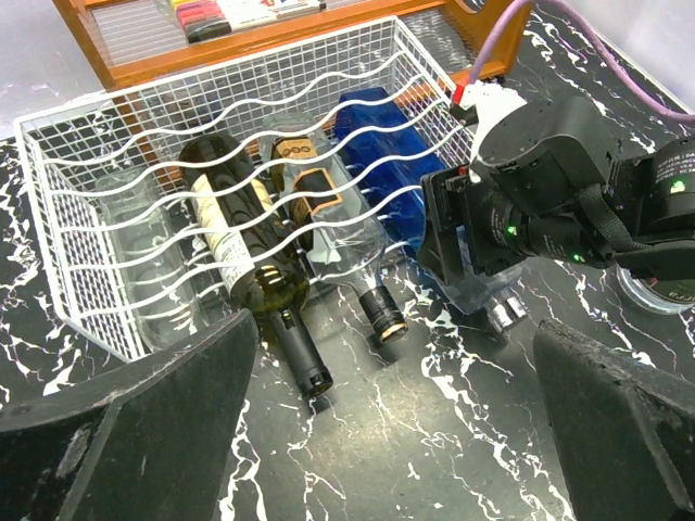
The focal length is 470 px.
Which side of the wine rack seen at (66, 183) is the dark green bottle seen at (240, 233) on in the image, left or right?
right
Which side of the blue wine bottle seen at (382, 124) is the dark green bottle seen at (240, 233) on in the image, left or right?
left
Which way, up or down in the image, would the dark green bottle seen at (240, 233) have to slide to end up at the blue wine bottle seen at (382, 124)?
up
